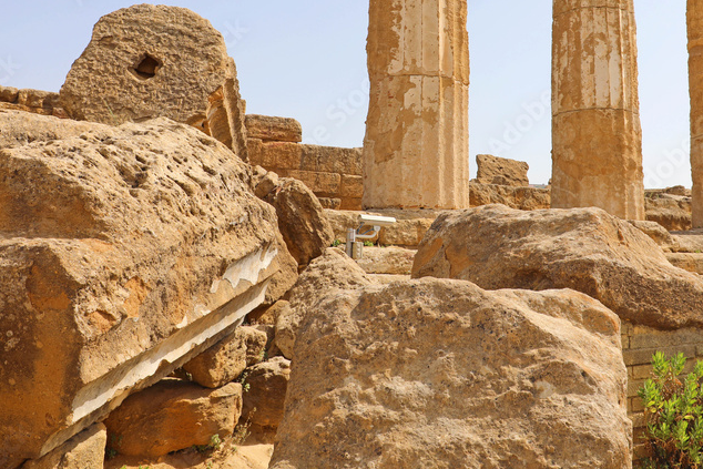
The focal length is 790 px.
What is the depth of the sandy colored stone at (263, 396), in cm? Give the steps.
Opposite edges: (272, 357), (261, 426)
Actual size ≈ 38.0 cm
Size in pixels = √((272 - 261)² + (426 - 357)²) = 70 px
Depth = focal length · actual size / size in pixels = 790 · 38.0 / 70 = 428.9 cm
